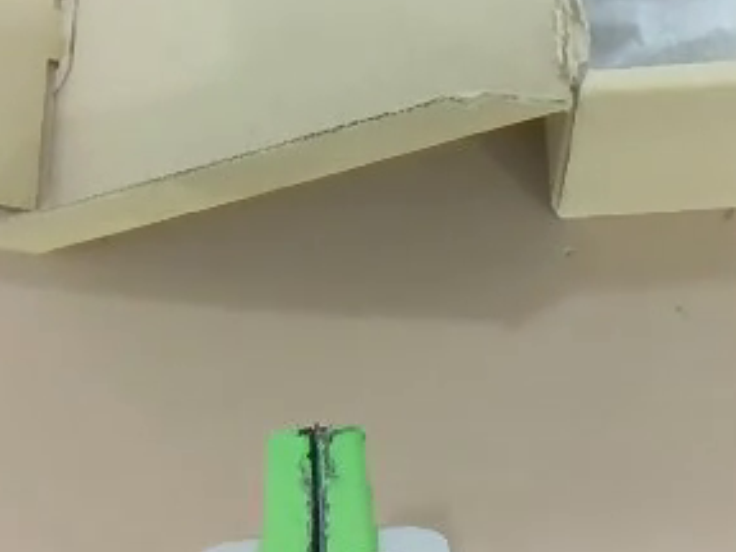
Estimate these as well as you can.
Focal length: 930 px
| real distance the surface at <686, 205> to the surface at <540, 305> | 5.5 cm |
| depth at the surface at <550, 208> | 29.3 cm |
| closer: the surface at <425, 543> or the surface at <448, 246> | the surface at <425, 543> |
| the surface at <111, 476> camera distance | 30.3 cm |
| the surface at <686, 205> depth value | 27.5 cm |
